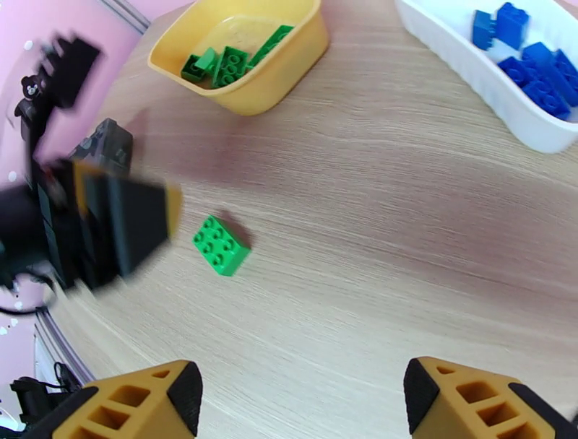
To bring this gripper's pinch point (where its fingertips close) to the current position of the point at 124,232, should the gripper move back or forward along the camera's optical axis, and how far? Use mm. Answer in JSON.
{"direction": "forward", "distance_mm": 47}

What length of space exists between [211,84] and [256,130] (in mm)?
115

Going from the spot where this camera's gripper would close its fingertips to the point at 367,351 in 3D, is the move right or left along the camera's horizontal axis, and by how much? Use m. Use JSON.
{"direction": "right", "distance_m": 0.049}

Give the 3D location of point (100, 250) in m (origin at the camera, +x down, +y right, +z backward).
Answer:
(0.012, -0.105, -0.134)

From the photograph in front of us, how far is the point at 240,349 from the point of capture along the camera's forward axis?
248 millimetres

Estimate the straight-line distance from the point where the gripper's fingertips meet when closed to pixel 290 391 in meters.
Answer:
0.157

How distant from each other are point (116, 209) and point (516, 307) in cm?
26.2

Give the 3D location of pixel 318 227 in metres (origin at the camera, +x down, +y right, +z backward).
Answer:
(0.000, 0.016, -0.246)

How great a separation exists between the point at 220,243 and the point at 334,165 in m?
0.117

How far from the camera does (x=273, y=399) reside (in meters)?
0.225

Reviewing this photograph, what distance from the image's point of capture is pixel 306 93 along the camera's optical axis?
28.3cm

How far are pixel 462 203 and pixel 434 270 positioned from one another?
56 millimetres

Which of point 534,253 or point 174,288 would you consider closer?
point 534,253

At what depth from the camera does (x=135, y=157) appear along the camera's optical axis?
0.378 m

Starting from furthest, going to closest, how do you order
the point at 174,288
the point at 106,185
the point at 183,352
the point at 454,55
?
1. the point at 174,288
2. the point at 183,352
3. the point at 454,55
4. the point at 106,185

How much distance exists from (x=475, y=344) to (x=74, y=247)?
10.25 inches

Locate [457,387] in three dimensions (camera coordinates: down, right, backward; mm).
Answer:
(44, 44, -65)

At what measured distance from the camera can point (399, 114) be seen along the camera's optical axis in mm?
240

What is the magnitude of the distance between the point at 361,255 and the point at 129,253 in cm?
16.1

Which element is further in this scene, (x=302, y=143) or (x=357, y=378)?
(x=302, y=143)

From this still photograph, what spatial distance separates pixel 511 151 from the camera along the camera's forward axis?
194 millimetres

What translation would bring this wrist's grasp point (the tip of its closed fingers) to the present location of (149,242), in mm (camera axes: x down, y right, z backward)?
(-41, -84, -63)

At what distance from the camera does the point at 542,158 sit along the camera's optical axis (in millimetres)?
181

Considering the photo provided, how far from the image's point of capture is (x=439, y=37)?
0.193 m

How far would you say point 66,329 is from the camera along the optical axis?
0.381 meters

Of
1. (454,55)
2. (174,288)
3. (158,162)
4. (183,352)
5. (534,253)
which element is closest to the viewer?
(534,253)

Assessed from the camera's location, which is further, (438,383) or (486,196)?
(486,196)
